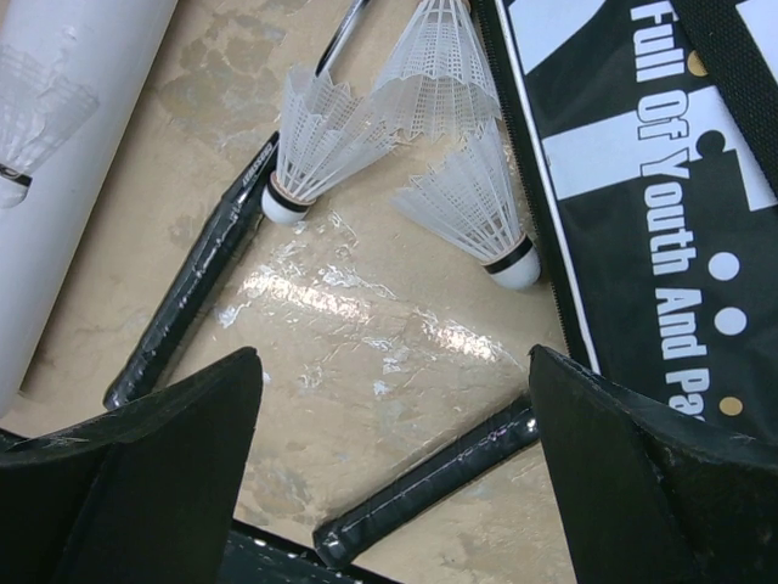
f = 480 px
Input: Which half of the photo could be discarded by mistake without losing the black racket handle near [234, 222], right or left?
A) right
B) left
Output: A) right
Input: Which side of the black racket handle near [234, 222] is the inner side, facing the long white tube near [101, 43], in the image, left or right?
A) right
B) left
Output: B) left
